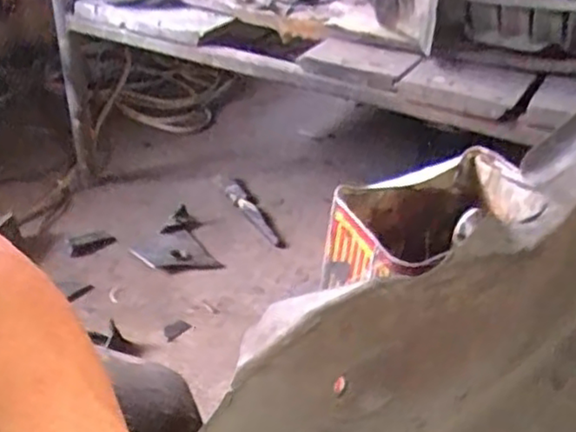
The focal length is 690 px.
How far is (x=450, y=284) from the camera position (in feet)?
1.46

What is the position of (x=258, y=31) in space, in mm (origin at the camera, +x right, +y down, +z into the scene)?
(-34, -210, 791)

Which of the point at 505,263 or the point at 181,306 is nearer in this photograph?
the point at 505,263

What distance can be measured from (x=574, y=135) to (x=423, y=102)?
0.577 ft

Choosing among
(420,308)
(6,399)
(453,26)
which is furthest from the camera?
(453,26)

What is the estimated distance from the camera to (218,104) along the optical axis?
1.25 m

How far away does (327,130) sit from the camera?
111.8cm

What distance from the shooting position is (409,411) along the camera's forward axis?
0.50 meters

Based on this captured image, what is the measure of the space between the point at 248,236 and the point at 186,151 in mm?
278

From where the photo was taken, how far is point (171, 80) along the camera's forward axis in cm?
128.9

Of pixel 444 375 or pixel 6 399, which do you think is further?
pixel 444 375

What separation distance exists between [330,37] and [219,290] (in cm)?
30.9

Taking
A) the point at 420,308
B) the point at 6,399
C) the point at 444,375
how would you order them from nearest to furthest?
the point at 6,399 → the point at 420,308 → the point at 444,375

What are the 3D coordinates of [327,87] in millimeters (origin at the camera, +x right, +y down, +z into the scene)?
(40, -134, 723)

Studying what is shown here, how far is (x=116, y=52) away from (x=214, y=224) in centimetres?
50.9

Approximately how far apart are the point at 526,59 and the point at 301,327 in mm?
406

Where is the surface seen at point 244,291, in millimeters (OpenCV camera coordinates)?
(-51, 88, 805)

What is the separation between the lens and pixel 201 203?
949 millimetres

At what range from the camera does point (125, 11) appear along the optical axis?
2.591ft

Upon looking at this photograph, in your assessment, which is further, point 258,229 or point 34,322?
point 258,229

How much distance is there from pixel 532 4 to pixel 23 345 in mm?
545

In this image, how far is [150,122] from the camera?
114.4 cm

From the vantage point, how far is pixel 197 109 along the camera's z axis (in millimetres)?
1207
